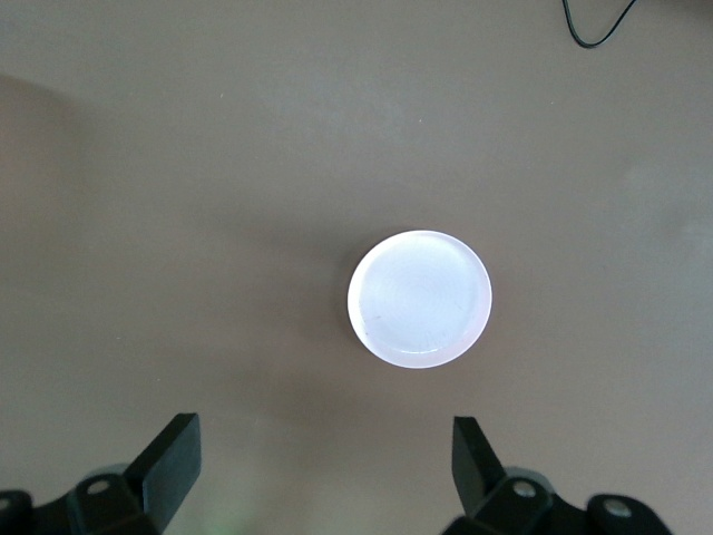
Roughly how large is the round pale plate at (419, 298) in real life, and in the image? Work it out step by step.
True size ~ 18.4 cm
Opposite edges: (348, 299), (490, 299)
Apparent size = 490 - 348 = 142 px
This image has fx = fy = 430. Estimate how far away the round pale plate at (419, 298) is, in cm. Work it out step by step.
Depth = focal length * true size / apparent size = 430 * 18.4 / 142 = 55.7 cm
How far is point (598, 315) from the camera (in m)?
0.578
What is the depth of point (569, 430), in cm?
61.6
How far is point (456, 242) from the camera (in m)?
0.539
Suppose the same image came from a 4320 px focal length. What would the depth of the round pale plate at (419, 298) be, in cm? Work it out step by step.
Depth = focal length * true size / apparent size = 4320 * 18.4 / 142 = 559.8 cm
